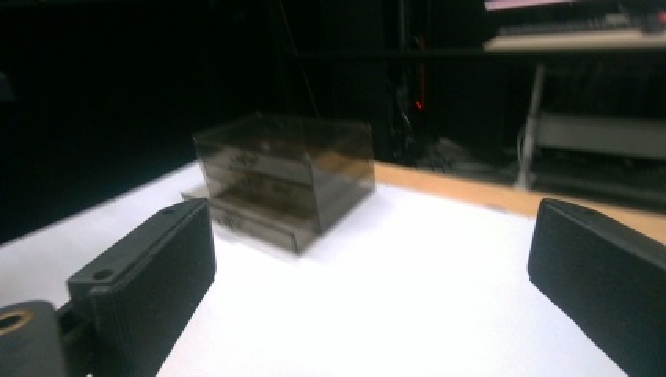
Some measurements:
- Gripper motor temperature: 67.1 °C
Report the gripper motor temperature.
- 67.1 °C
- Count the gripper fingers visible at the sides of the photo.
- Two
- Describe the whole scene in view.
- A smoky see-through container sits on a bright white surface with a wood-coloured edge behind it. The background is mostly dark, with a shelf or desk at the upper right. Dark gripper fingers reach in from the left and right.
- Which one is less deep in the scene, the spot at pixel (621, 231) or the box located at (286, 176)?
- the spot at pixel (621, 231)
- From this vantage point, how far off is the spot at pixel (633, 82)? (Unit: inches) Round it.
- 57 inches
- What depth does the camera see the spot at pixel (371, 153) at? (Unit: inches) Round it.
- 19 inches
